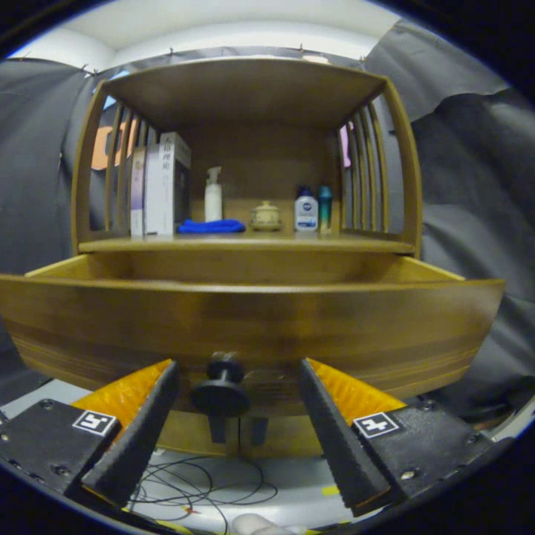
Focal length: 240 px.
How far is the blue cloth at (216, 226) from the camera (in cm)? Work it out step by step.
Physical size ≈ 14.2 cm
Endpoints: (180, 226), (244, 226)
Size in the image = 244 − 180 = 64 px
Distance from the camera = focal length × physical size ÷ size in the image = 240 × 14.2 ÷ 64 = 53.2 cm
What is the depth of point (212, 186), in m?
0.586
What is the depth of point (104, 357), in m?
0.165
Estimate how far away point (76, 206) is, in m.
0.309
